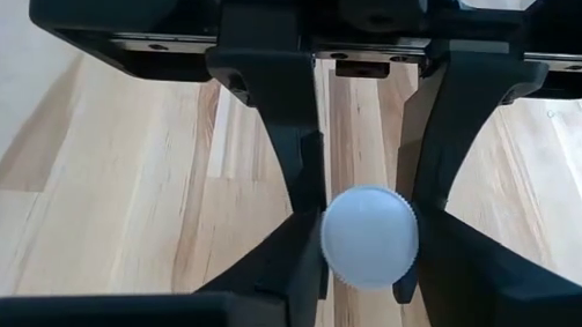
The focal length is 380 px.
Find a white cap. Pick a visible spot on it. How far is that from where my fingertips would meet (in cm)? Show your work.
Where the fingertips would meet: pixel (370, 216), depth ≈ 10.9 cm
White cap: pixel (368, 222), depth ≈ 9.6 cm
Ahead = object depth - fingertip depth = 9.6 - 10.9 = -1.3 cm
Right of the fingertips ≈ -0.2 cm
Down from the fingertips ≈ -0.1 cm
Straight-line distance = sqrt(ahead^2 + right^2 + down^2) = sqrt((-1.3)^2 + (-0.2)^2 + (-0.1)^2) = 1.3 cm
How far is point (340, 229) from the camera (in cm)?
9.5
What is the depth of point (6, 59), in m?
0.264
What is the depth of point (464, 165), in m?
0.311
